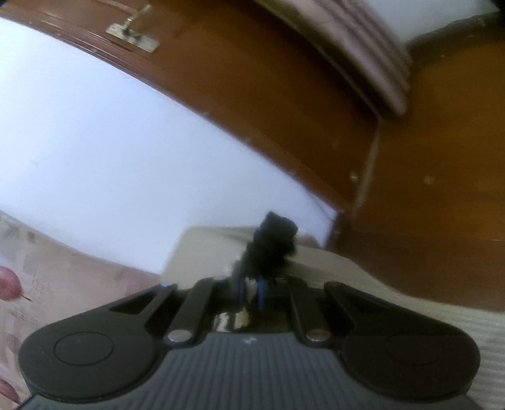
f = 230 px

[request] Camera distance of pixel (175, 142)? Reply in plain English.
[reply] I'd say 52.6 cm.
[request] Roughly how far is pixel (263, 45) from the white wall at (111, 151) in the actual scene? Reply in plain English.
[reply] It's about 55.1 cm.
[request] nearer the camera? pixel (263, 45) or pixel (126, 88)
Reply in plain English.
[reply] The closer one is pixel (126, 88).
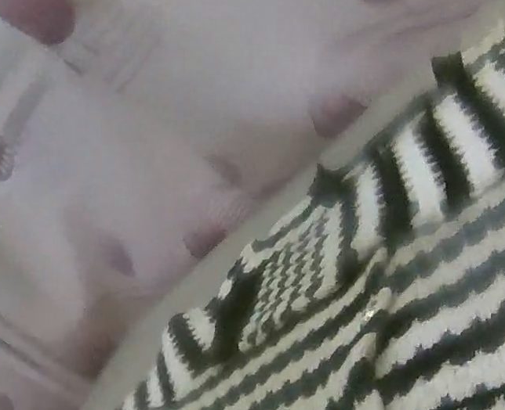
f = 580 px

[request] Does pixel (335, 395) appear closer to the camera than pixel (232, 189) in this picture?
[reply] yes
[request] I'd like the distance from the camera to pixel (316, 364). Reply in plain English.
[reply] I'd estimate 29.1 cm.
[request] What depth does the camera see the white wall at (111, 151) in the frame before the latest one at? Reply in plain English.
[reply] The camera is 46.4 cm from the white wall at (111, 151) in the frame before the latest one.
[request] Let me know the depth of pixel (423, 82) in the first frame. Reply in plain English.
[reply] Depth: 67.8 cm.
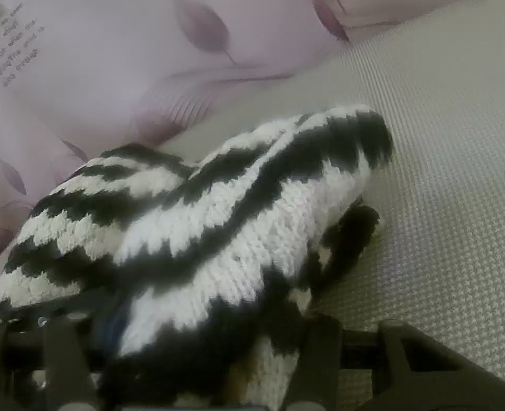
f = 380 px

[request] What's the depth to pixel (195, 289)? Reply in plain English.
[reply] Somewhere near 8.4 cm.
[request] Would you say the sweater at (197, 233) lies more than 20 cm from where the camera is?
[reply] no
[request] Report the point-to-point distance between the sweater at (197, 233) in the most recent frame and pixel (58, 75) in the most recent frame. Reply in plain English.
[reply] 46.3 cm
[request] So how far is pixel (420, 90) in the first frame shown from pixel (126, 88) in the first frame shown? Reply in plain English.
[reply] Roughly 106.5 cm.
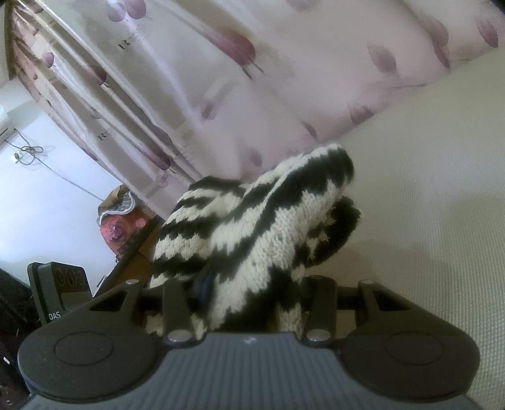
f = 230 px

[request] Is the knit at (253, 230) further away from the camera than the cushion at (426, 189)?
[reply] no
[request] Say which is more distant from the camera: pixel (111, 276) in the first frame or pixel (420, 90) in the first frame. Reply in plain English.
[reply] That would be pixel (420, 90) in the first frame.
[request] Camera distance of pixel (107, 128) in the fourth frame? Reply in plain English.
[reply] The depth is 102.9 cm.
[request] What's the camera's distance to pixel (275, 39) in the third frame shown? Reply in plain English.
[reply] Somewhere near 40.1 cm.
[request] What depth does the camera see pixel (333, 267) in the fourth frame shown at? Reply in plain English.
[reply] 25.7 cm from the camera.
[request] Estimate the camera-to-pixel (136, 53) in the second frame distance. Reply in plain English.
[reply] That's 58.9 cm.
